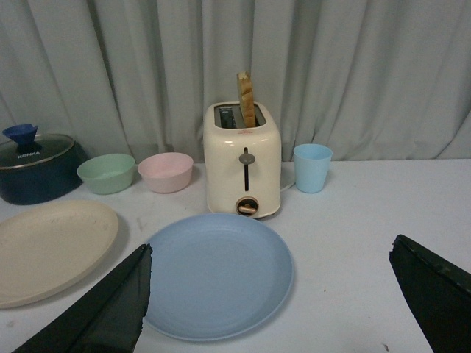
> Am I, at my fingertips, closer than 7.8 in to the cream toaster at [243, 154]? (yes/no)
no
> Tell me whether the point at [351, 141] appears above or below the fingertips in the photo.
above
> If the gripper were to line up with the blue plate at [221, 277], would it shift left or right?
left
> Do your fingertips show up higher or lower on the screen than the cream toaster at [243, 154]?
lower
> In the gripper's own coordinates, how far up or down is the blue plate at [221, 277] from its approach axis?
10.0 in down
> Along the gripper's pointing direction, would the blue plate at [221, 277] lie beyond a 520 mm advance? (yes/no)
no
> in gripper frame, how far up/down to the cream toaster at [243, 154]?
4.7 in down
